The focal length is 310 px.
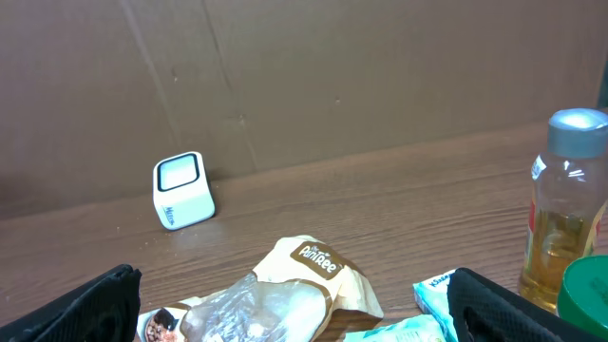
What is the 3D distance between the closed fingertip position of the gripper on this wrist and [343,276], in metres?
0.21

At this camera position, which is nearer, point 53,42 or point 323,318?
point 323,318

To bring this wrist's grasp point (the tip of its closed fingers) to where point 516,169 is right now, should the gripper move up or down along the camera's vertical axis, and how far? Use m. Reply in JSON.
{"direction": "up", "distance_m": 0.035}

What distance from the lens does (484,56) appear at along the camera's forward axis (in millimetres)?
536

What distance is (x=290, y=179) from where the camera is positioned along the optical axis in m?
0.60

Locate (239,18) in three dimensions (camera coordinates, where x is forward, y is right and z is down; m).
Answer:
(0.531, -0.106, -0.262)

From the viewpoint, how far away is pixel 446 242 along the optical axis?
1.159ft

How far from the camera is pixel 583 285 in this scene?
187 millimetres

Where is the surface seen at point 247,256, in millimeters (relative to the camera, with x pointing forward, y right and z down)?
(413, -72, 116)

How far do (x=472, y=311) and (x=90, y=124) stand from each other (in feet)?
2.46

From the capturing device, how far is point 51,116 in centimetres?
63.4

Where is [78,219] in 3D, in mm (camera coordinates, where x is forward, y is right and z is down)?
(645, -471, 106)

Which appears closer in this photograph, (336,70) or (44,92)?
(336,70)

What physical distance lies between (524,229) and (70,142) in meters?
0.82

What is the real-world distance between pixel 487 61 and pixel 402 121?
0.17 m

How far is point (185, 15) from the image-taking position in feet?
1.75

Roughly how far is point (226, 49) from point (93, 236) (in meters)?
0.42

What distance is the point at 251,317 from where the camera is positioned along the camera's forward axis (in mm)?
279

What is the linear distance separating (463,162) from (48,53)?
0.77m

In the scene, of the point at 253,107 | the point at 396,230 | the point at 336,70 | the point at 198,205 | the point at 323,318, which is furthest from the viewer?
the point at 253,107

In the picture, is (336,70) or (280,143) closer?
(336,70)

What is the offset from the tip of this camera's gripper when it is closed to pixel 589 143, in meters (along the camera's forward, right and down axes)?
(0.104, 0.188, -0.052)

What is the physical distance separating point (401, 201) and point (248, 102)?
0.34 m

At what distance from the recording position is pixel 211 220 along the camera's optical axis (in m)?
0.52

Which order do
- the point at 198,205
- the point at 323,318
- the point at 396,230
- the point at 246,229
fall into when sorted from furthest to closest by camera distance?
the point at 198,205 > the point at 246,229 > the point at 396,230 > the point at 323,318

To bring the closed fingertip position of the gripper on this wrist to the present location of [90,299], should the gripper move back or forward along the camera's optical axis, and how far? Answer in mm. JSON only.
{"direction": "back", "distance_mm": 21}

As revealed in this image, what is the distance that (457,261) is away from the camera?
32.4 cm
